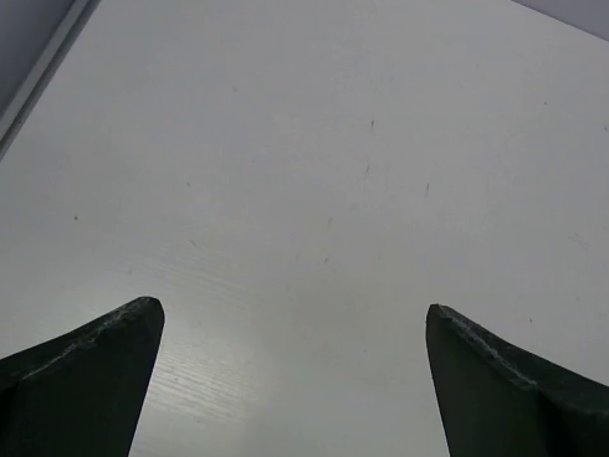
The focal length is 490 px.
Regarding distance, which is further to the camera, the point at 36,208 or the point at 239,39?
the point at 239,39

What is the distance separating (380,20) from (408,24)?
0.033m

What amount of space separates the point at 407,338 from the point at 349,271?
7.7 cm

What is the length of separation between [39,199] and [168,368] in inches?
6.99

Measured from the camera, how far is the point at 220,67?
49.0cm

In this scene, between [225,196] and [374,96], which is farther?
[374,96]

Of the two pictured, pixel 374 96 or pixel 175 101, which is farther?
pixel 374 96

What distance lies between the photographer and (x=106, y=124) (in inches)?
17.40

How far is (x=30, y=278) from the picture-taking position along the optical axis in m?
0.376

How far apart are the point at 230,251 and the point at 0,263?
17.8 centimetres

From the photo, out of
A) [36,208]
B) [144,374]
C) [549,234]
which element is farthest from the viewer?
[549,234]

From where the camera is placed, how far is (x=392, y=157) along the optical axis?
0.488 m

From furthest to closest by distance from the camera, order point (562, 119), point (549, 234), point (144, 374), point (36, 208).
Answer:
1. point (562, 119)
2. point (549, 234)
3. point (36, 208)
4. point (144, 374)

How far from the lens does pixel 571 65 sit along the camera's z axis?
0.592 meters

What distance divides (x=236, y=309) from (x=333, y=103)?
0.773 ft

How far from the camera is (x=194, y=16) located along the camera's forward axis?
1.669 ft

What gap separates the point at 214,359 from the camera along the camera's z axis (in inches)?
14.89

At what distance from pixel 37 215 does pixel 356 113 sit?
0.308 meters

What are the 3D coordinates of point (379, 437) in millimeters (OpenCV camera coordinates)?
(61, 168, 378)

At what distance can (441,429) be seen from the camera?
1.278 feet

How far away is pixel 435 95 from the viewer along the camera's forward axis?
20.90 inches

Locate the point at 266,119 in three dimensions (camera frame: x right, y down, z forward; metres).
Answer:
(-0.036, -0.105, 0.477)

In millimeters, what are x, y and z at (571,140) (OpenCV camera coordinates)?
(302, -99, 545)
